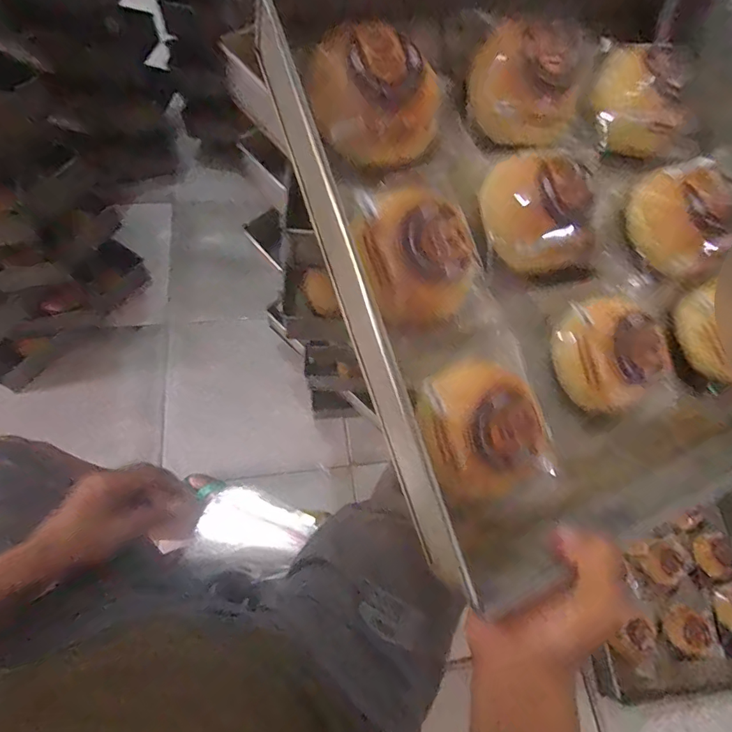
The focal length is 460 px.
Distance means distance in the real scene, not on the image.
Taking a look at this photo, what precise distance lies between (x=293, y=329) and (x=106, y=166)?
3.242 feet

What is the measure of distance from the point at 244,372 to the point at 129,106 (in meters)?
0.762

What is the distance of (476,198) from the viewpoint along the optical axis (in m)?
0.352

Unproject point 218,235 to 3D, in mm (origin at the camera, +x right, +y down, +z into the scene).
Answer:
(-399, -354, 1252)

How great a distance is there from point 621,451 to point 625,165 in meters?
0.262

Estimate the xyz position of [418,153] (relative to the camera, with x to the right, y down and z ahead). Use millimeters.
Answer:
(39, -157, 341)

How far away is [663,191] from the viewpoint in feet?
1.241

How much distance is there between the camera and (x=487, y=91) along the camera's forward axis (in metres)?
0.348

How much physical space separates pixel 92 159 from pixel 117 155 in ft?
0.245

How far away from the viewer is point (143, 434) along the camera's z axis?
3.517ft

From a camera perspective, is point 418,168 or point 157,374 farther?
point 157,374

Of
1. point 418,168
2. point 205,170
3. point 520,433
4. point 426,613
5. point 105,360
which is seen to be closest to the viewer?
point 520,433

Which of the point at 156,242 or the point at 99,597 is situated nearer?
the point at 99,597

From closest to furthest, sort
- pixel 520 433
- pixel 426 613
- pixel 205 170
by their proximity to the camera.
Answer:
1. pixel 520 433
2. pixel 426 613
3. pixel 205 170

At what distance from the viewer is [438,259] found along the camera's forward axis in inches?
12.17

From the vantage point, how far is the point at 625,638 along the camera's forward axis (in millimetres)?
855

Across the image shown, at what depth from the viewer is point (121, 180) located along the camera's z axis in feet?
4.300

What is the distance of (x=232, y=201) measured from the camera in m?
1.253

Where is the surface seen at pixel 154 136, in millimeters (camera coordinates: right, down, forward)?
(-591, -640, 1297)

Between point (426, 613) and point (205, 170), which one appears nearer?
point (426, 613)

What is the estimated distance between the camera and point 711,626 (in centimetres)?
89.1

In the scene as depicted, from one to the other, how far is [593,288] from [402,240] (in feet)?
0.570

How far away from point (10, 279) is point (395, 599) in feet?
2.964
